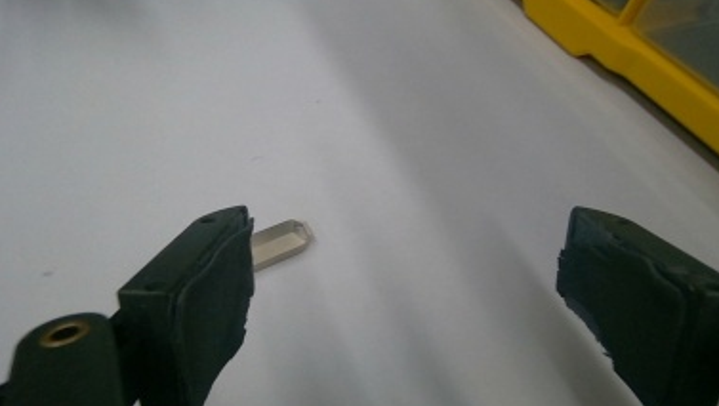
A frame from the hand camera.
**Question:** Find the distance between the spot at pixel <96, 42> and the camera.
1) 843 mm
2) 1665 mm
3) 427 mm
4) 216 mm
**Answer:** 4

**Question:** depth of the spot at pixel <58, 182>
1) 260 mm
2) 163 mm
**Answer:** 2

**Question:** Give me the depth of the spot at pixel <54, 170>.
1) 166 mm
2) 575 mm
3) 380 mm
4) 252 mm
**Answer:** 1

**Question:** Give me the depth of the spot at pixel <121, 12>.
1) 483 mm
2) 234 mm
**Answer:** 2

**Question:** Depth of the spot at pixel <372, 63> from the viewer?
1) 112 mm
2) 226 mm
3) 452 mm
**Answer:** 2

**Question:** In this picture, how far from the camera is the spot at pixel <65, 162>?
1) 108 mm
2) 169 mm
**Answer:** 2

